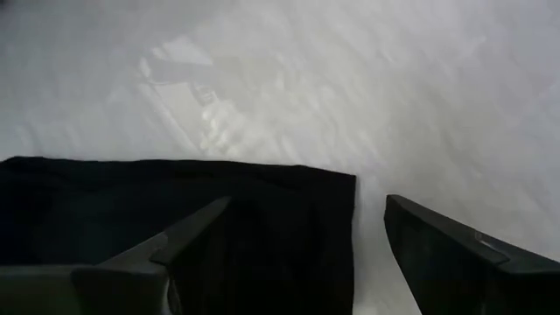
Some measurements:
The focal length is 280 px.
Prompt: Pick the farther one: the black cloth at (131, 201) or the spot at pixel (495, 169). Use a full sentence.
Response: Of the black cloth at (131, 201) and the spot at pixel (495, 169), the one sitting further away is the black cloth at (131, 201).

Prompt: What's the straight distance from the black cloth at (131, 201) over to the spot at pixel (495, 169)? Use a full sentence.
Response: As the crow flies, the black cloth at (131, 201) to the spot at pixel (495, 169) is 7 inches.

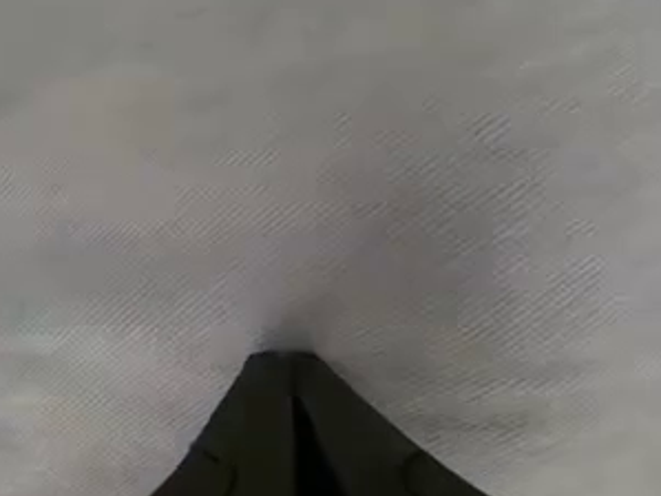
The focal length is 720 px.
Prompt: Pick the farther one: the spot at pixel (403, 463) or the spot at pixel (385, 399). Use a full sentence.
Response: Of the spot at pixel (403, 463) and the spot at pixel (385, 399), the one sitting further away is the spot at pixel (385, 399).

Prompt: What's the straight distance from the spot at pixel (385, 399) over to the spot at pixel (292, 364)? Use a full sentence.
Response: As the crow flies, the spot at pixel (385, 399) to the spot at pixel (292, 364) is 1 inch.

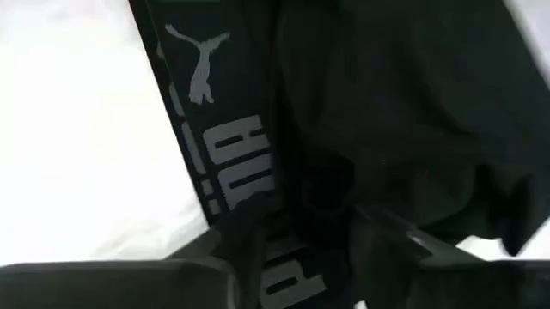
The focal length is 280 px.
Prompt: Pick the farther one: the lettered waistband at (218, 147) or the spot at pixel (223, 246). Use a full sentence.
Response: Of the lettered waistband at (218, 147) and the spot at pixel (223, 246), the one sitting further away is the lettered waistband at (218, 147).

Prompt: What's the straight distance from the spot at pixel (354, 218) over to the lettered waistband at (218, 147)? Use a full sentence.
Response: As the crow flies, the spot at pixel (354, 218) to the lettered waistband at (218, 147) is 3 inches.

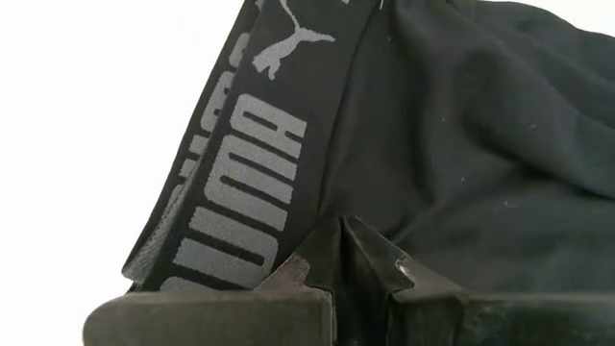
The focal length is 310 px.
Prompt: What's the straight distance from the lettered waistband at (240, 144) over to the spot at pixel (571, 276)? Use a full sentence.
Response: As the crow flies, the lettered waistband at (240, 144) to the spot at pixel (571, 276) is 7 inches.

